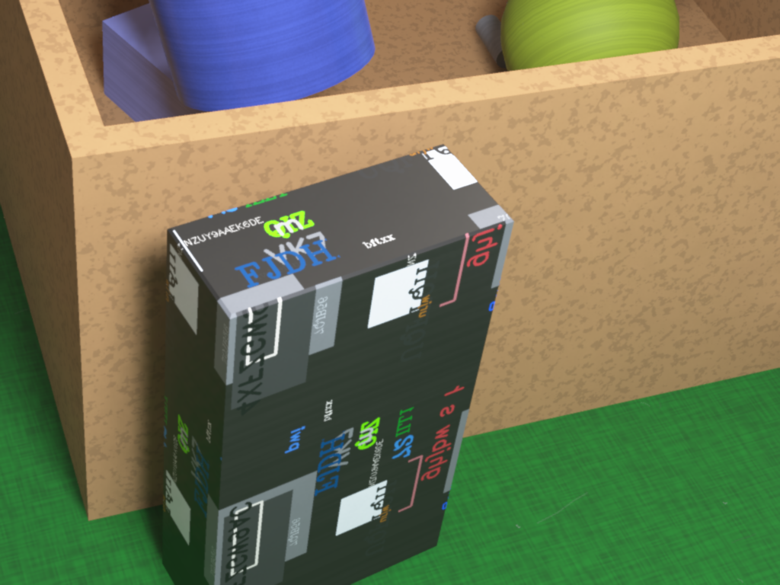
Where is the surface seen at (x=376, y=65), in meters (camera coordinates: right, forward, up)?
(-0.007, 0.738, 0.113)

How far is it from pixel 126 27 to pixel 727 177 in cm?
28.9

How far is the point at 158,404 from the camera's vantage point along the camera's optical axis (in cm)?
49.9

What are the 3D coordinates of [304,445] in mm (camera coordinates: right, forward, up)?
(-26, 447, -46)

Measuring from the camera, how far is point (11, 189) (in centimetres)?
58.8

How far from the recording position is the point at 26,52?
46.7 cm

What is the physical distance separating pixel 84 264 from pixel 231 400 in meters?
0.07

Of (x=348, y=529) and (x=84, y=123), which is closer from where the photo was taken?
(x=84, y=123)

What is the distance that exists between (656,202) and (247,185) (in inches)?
6.11

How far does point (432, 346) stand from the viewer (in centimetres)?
44.8

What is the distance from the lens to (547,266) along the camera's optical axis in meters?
0.52

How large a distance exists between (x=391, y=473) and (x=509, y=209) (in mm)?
96

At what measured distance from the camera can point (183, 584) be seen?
50.5cm

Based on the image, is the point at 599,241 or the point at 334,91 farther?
the point at 334,91

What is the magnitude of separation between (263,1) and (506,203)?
0.475ft

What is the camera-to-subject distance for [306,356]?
1.367 feet

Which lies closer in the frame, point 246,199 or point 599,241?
point 246,199

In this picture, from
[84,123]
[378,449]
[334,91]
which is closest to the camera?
[84,123]

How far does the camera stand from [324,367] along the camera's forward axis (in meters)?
0.42

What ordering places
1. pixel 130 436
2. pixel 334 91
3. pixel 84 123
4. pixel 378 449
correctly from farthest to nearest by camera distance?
pixel 334 91
pixel 130 436
pixel 378 449
pixel 84 123

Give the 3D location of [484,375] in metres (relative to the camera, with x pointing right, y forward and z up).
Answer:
(0.035, 0.555, -0.031)

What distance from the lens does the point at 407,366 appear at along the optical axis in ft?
1.47
